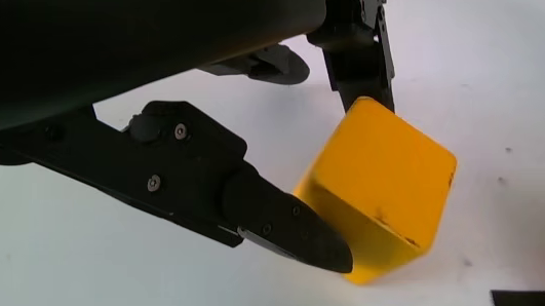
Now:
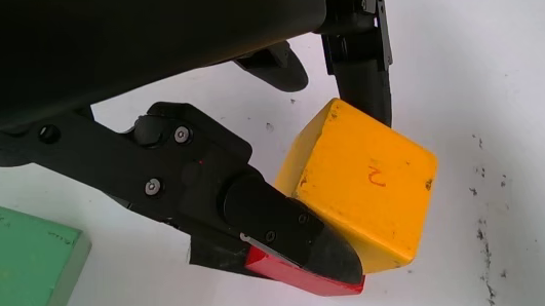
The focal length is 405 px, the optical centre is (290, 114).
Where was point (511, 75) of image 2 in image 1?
out of view
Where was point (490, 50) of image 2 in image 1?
out of view
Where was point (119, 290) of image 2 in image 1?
out of view
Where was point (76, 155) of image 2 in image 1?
on the gripper
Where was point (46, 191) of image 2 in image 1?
out of view
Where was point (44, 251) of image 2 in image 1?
out of view
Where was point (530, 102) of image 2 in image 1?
out of view
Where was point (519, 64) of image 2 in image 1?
out of view
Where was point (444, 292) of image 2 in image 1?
out of view
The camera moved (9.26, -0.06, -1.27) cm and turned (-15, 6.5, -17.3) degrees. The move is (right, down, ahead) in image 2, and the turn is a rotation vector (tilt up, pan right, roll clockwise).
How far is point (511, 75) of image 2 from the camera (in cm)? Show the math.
Match in image 1: out of view, so can't triangulate
Depth by eye ≈ 34.6 cm
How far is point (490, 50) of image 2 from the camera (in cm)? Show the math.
Match in image 1: out of view, so can't triangulate
Depth by eye ≈ 34.9 cm
